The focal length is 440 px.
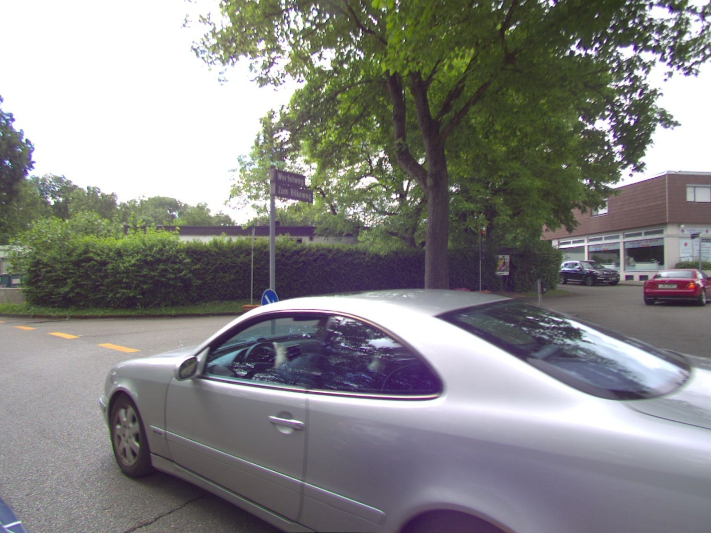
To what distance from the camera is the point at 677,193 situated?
99.2 feet

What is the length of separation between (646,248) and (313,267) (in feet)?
111

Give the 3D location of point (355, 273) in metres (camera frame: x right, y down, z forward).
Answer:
(-0.05, 0.28, 19.31)

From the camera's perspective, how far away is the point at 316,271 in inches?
724

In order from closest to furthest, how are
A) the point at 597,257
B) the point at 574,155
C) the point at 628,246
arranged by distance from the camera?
the point at 574,155 < the point at 628,246 < the point at 597,257

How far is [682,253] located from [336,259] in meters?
25.2

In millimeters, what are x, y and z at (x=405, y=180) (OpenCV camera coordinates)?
(1720, -2929, 15653)

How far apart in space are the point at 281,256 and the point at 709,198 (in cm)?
2957

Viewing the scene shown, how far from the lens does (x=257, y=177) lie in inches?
876

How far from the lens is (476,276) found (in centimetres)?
2194

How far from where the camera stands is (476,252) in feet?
72.5

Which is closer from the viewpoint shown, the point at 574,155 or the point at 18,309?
the point at 574,155

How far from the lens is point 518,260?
2374cm

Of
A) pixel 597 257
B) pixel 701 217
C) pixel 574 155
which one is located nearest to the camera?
pixel 574 155

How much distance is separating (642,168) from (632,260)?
2616 cm

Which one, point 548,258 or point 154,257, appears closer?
point 154,257

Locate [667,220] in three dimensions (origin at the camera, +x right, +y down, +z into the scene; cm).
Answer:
(2030, -291, 3027)

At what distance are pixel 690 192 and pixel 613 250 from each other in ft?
28.7

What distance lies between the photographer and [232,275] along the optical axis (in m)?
16.8

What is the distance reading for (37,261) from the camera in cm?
1570

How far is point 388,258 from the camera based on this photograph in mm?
19940

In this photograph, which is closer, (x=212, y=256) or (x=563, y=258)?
(x=212, y=256)

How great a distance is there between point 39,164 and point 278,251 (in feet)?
118
